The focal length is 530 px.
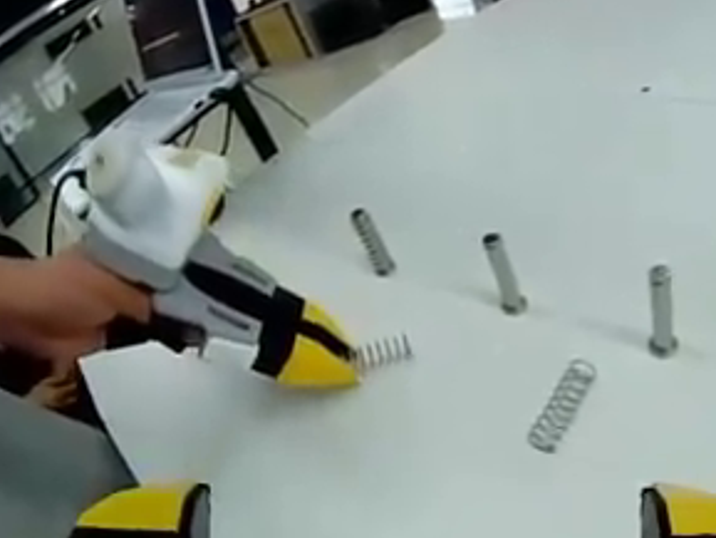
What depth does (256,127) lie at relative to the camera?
858 mm

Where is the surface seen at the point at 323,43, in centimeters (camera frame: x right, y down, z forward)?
(-37.0, -215.3, 471.2)

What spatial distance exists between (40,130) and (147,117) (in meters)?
5.630

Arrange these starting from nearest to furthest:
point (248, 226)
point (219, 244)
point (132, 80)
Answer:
point (219, 244)
point (248, 226)
point (132, 80)

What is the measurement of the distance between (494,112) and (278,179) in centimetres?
29.3

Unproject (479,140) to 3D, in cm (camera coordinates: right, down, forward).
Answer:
(12.8, -13.8, 53.8)

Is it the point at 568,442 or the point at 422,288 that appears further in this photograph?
the point at 422,288

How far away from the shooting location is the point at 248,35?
16.551 ft

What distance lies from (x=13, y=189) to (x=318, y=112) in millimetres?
4051

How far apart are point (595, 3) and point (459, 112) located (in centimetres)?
45.3

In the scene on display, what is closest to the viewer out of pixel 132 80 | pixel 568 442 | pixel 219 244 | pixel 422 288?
pixel 568 442

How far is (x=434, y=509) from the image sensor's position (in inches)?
9.79

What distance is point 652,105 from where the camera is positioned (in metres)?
0.451

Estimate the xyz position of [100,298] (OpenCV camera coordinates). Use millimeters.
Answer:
(-149, 17, 277)

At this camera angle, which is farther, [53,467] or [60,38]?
[60,38]

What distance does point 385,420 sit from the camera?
1.013 ft

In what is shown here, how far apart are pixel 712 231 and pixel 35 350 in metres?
0.447

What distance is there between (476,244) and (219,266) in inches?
7.73

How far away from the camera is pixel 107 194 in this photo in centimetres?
25.3

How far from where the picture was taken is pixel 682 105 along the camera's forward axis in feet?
1.410

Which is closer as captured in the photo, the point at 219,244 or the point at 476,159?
the point at 219,244

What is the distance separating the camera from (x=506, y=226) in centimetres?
40.3

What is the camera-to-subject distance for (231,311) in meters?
0.309
